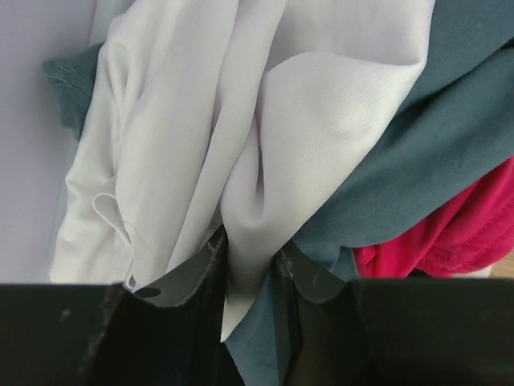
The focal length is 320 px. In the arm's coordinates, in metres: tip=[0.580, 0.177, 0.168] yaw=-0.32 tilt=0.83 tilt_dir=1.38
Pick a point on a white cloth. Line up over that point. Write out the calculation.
White cloth: pixel (242, 108)
Where the gripper would land: (250, 233)
Gap right in the picture ~ 0.000 m
Gap up in the picture ~ 0.054 m
Picture right, in the arm's axes = (cos(yaw), sin(yaw)) = (cos(-0.32), sin(-0.32)) = (0.949, -0.315)
Picture up, in the arm's axes = (-sin(yaw), cos(yaw)) = (0.315, 0.949)
Move = gap right * picture right + gap up * picture up = 0.000 * (0.949, -0.315) + 0.054 * (0.315, 0.949) = (0.017, 0.051) m
New position = tip + move = (0.580, 0.177) + (0.017, 0.051) = (0.597, 0.228) m
Length of the move = sqrt(0.017**2 + 0.051**2) = 0.054 m
Lined up before the move (within 0.02 m)? 0.054 >= 0.02, so no
